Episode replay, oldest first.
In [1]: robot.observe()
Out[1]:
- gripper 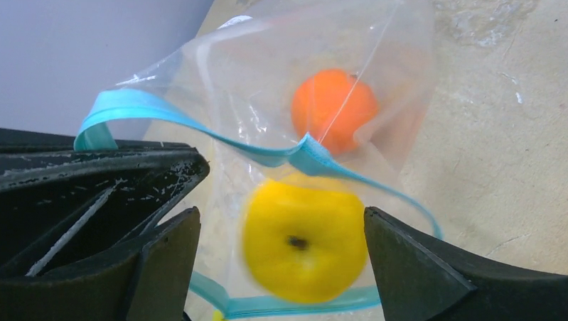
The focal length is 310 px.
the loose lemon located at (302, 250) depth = 15.6 cm
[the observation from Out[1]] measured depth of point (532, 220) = 21.8 cm
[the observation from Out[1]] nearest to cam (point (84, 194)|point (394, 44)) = point (84, 194)
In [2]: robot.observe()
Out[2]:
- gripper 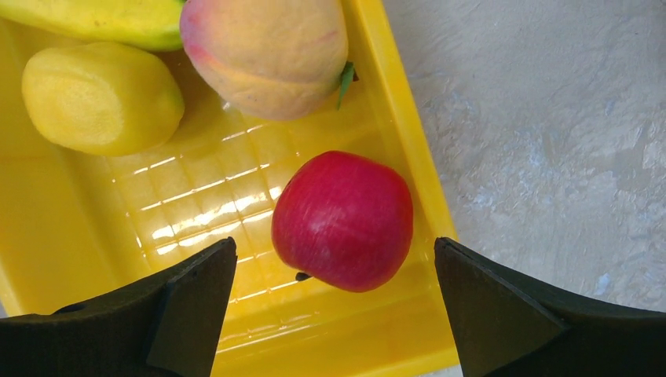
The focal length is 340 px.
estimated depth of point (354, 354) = 19.7 cm
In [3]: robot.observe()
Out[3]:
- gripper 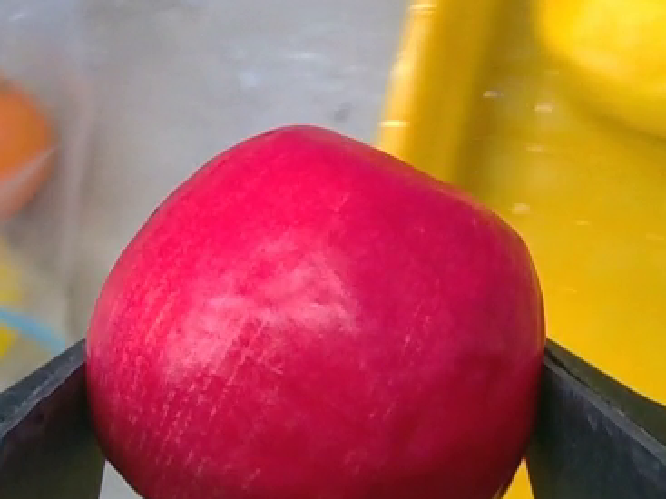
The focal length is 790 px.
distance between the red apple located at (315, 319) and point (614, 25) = 20.6 cm
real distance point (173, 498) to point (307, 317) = 3.2 cm
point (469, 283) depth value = 11.1 cm
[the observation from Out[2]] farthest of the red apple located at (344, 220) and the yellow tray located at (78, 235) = the yellow tray
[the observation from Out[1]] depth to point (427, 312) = 8.5 cm
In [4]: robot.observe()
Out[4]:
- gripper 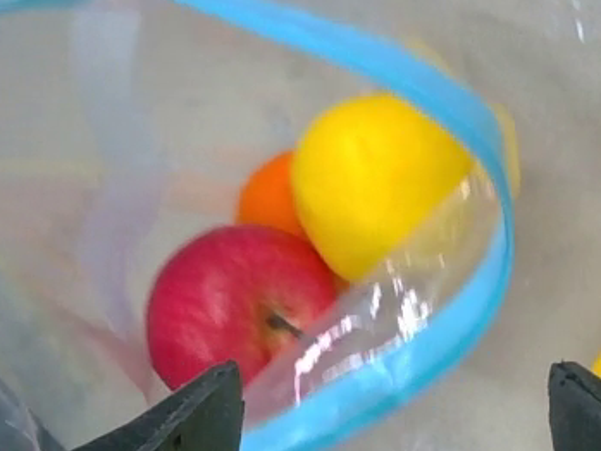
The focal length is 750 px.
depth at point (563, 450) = 12.9 cm
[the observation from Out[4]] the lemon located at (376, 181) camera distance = 27.1 cm
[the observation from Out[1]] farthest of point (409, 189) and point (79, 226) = point (409, 189)
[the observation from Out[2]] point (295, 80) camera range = 16.0 cm
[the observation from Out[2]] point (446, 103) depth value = 21.9 cm
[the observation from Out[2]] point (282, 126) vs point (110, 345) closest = point (110, 345)
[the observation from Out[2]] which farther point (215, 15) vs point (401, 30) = point (401, 30)
